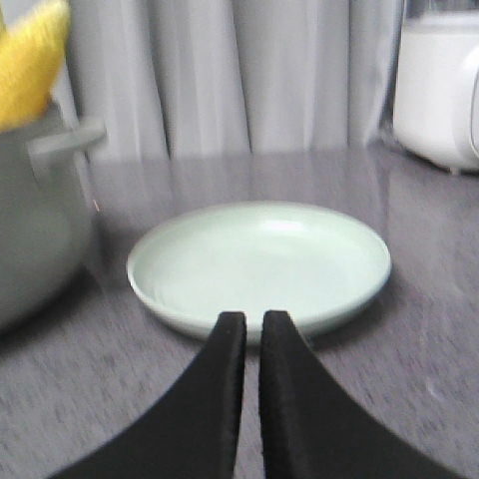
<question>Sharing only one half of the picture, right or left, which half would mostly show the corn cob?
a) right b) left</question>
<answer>b</answer>
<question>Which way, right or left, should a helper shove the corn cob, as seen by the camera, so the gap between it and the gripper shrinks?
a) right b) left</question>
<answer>a</answer>
